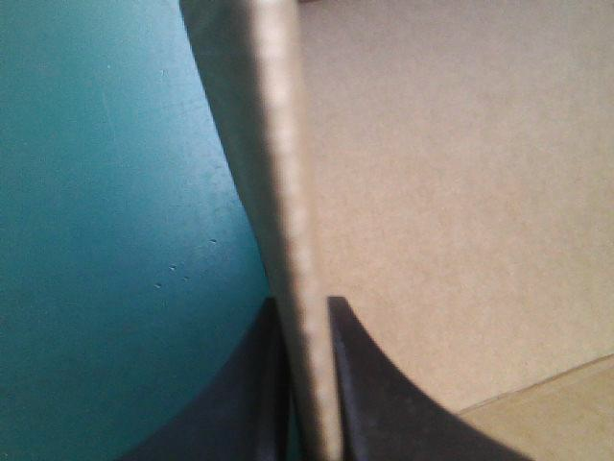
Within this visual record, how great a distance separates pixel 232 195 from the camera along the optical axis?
311mm

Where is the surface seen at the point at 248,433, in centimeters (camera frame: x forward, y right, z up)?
(6.4, -0.7, -3.0)

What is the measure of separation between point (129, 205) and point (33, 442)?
0.15 meters

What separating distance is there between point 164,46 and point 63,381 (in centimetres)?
21.9

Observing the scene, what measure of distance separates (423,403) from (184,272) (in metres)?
0.25

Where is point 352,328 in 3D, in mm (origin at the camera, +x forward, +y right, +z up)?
(97, 10, -25)

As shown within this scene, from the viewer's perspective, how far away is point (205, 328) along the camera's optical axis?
0.30 meters

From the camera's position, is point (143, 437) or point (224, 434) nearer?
point (224, 434)

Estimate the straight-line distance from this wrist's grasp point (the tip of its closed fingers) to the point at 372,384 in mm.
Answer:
44

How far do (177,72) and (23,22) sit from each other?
101mm

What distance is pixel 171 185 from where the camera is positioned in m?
0.31

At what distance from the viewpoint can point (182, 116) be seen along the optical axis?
313mm

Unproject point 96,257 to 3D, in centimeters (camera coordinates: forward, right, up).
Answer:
(29.4, -12.7, -3.1)

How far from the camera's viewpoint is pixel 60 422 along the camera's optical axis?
0.914ft

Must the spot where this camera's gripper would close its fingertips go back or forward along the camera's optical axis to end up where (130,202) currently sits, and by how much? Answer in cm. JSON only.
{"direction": "forward", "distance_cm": 18.1}

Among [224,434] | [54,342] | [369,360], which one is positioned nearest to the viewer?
[224,434]

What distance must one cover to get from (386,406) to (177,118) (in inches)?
10.81

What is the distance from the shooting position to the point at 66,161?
300mm

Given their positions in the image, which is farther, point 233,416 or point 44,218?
point 44,218

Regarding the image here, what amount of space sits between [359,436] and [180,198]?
26.0 cm

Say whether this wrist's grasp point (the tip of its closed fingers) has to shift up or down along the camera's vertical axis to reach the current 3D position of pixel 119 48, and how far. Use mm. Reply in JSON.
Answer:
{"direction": "up", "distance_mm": 136}

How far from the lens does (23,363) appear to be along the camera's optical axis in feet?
0.92

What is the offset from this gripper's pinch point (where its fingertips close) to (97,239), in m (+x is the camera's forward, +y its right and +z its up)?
(0.175, -0.129, 0.011)

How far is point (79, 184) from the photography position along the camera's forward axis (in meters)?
0.30

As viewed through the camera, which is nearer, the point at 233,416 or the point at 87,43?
the point at 233,416

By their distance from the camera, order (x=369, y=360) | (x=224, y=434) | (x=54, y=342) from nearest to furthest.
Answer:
(x=224, y=434) → (x=369, y=360) → (x=54, y=342)

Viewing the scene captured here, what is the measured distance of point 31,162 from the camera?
0.30 m
